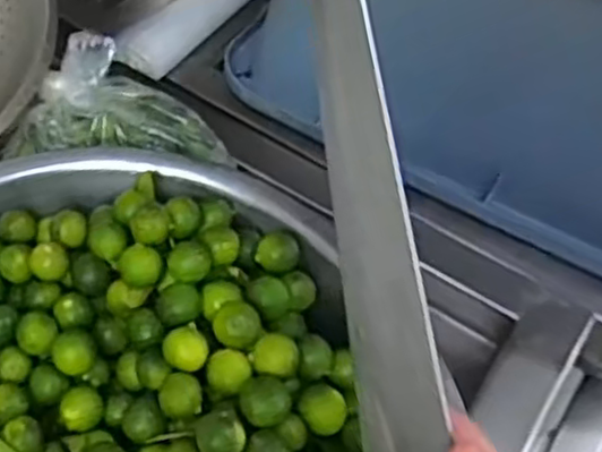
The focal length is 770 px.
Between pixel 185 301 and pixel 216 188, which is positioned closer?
pixel 185 301

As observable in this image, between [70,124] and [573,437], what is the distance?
0.68 metres

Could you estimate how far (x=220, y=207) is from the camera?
1.611 feet

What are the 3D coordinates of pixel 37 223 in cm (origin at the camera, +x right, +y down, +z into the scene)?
(-17.4, 0.0, 49.5)

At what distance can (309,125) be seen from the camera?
2.192 ft

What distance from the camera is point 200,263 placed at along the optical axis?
449 mm

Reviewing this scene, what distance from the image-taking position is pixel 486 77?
0.60 metres

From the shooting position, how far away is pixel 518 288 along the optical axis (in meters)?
0.60

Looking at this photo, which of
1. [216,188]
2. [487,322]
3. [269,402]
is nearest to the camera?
[269,402]

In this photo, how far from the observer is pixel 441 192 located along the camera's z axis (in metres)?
0.65

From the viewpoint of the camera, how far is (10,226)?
478 millimetres

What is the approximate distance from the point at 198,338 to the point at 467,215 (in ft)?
0.95

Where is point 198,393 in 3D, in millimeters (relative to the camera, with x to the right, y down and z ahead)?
(-57, 90, 429)

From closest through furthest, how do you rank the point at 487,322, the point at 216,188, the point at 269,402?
the point at 269,402, the point at 216,188, the point at 487,322

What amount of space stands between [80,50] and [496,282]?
34.0 centimetres

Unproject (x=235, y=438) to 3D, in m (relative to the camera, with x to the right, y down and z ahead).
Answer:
(-0.035, 0.106, 0.405)

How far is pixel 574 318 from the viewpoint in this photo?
1.869ft

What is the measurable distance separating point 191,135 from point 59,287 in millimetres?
154

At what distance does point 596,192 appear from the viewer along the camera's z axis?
0.61 m

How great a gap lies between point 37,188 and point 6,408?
148 mm

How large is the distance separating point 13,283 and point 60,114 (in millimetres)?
143

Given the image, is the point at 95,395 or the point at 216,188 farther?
the point at 216,188

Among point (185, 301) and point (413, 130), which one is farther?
point (413, 130)
